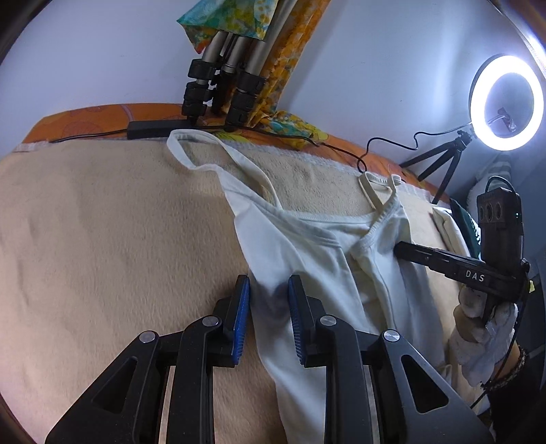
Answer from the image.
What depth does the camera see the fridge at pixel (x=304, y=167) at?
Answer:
No fridge in view, so I can't say.
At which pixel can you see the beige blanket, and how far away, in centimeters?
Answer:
(x=102, y=239), 9.7 centimetres
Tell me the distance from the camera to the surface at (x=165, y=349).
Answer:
It's roughly 6.1 centimetres from the lens.
